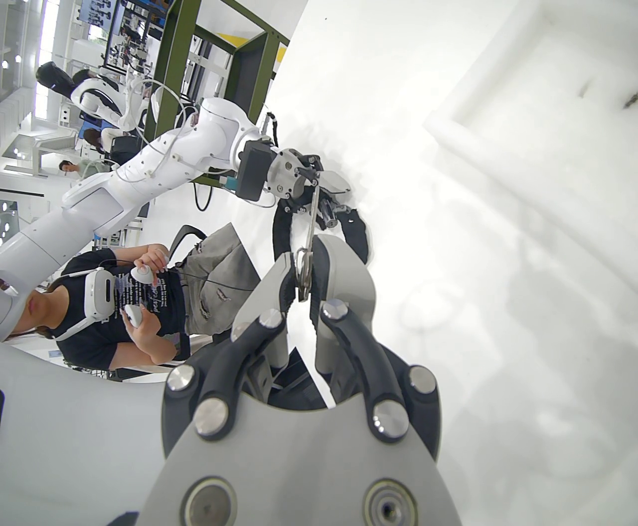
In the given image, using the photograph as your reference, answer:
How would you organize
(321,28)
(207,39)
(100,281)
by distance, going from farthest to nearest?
1. (207,39)
2. (100,281)
3. (321,28)

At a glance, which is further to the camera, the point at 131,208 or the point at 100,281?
the point at 100,281

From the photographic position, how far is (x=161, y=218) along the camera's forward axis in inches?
143.97

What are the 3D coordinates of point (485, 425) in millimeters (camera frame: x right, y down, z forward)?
(181, 176, 223)

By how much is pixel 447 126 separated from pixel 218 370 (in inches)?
11.15

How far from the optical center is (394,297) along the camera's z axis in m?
0.310

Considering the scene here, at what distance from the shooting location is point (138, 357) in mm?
814

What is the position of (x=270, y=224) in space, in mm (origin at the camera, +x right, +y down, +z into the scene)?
(-86, -62, 535)

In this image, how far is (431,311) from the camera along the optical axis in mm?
274

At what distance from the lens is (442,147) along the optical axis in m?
0.273

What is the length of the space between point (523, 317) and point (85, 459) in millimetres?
519

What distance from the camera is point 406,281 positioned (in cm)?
29.9

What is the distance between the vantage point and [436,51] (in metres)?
0.279

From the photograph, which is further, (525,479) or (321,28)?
(321,28)

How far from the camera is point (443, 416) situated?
0.830ft

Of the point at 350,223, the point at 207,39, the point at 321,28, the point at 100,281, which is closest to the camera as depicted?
the point at 350,223

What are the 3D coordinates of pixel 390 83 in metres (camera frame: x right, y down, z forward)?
(0.117, -0.241, 0.328)

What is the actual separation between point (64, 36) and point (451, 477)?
17.818ft

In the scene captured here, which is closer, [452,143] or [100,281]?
[452,143]

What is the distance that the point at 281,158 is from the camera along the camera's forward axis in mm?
359

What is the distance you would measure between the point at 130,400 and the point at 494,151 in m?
0.581

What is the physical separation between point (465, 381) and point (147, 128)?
1.348 meters

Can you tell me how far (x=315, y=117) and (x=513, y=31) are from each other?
0.314 metres
